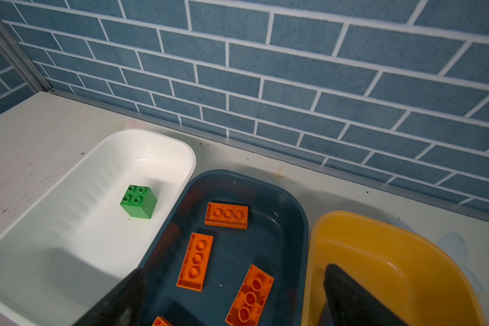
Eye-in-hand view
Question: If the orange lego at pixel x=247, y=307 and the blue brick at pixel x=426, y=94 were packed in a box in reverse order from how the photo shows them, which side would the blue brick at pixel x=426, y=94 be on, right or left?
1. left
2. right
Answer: 1

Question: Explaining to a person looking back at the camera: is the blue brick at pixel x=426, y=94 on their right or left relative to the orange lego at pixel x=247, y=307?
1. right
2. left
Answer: 2

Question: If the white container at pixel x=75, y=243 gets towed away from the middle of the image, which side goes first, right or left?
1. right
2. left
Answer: 2

